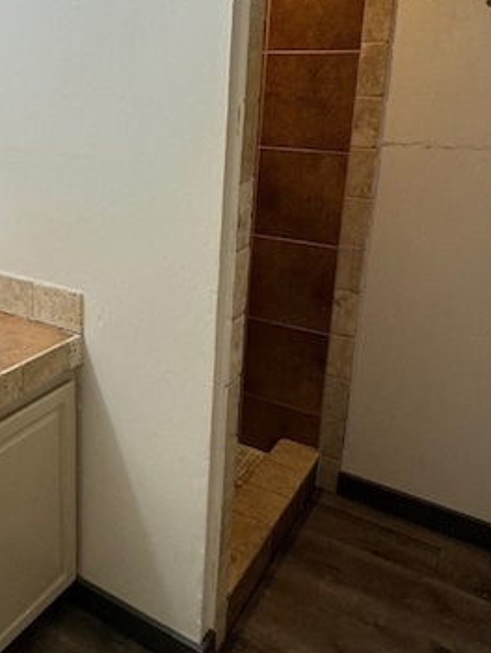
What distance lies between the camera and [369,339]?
7.58ft

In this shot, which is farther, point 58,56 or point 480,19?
point 480,19

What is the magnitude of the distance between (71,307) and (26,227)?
0.82 ft

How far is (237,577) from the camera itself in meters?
1.89

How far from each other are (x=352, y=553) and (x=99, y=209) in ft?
4.80

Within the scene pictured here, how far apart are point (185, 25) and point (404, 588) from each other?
69.9 inches

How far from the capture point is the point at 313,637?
1913mm

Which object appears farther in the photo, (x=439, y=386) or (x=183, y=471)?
(x=439, y=386)

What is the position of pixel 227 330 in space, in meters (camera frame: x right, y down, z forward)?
(-0.05, 0.00, 1.42)

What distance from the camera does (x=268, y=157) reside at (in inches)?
91.7

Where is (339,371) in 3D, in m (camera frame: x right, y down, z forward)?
(0.31, 0.14, 2.38)

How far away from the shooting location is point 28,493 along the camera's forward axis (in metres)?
1.53

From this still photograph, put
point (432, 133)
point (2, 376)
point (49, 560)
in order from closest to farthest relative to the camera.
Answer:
1. point (2, 376)
2. point (49, 560)
3. point (432, 133)

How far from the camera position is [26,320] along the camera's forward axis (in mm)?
1633

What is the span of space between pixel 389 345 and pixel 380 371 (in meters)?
0.10

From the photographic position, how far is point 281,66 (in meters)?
2.21

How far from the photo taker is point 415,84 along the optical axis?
6.55 ft

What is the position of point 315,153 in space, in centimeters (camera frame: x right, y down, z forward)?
(23, -63, 226)

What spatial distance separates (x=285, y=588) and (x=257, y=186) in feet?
4.55

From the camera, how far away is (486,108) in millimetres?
1943

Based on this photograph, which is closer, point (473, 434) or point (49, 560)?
point (49, 560)

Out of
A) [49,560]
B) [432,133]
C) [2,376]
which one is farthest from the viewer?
[432,133]

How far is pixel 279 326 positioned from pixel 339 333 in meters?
0.26
